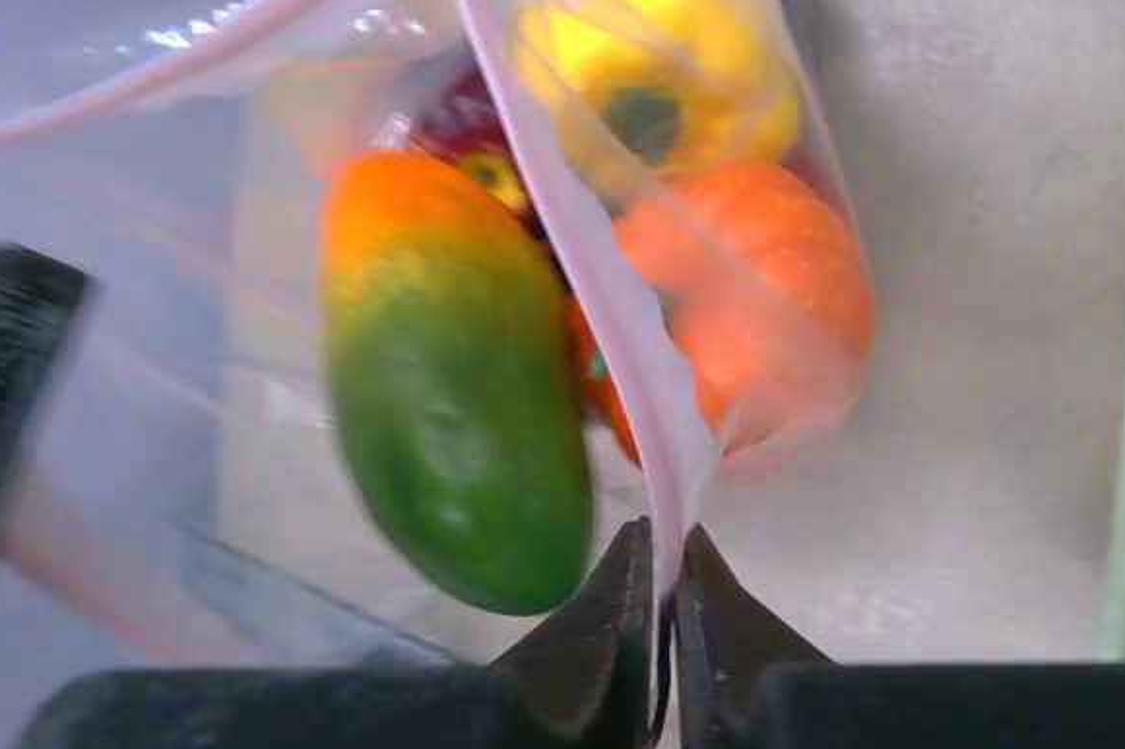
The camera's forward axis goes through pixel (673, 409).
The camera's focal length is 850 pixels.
### Determine the vector, in centimeters, from the camera's origin to the orange pumpkin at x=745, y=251, with components along x right, y down, z forward.
(1.7, -3.7, 19.7)

